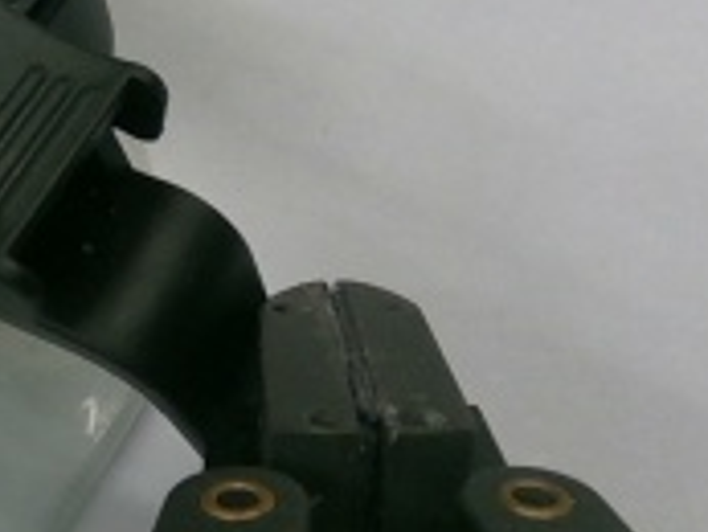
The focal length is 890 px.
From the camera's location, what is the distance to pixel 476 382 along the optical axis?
0.153m

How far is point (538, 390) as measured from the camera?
5.98 inches

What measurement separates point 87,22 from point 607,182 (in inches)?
4.35

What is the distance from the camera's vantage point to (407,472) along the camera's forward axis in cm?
7.4

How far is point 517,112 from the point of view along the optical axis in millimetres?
182

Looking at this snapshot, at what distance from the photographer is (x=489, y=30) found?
194mm

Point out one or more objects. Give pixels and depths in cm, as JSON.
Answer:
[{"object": "black strap", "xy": [141, 288], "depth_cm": 8.3}]

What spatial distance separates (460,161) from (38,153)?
4.52 inches

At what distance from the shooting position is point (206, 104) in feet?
0.613

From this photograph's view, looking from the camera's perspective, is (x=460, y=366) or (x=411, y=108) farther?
(x=411, y=108)

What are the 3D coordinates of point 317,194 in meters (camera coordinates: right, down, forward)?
(-0.008, -0.014, 0.174)

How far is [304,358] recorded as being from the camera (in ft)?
0.275

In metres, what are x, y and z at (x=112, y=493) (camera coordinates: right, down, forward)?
(-0.041, 0.038, 0.145)

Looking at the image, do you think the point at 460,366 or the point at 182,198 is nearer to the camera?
the point at 182,198

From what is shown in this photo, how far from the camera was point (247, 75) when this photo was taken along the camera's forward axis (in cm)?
19.0

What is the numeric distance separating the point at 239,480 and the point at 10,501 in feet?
0.298

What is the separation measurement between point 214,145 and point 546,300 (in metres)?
0.072

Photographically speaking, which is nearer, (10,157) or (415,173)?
(10,157)
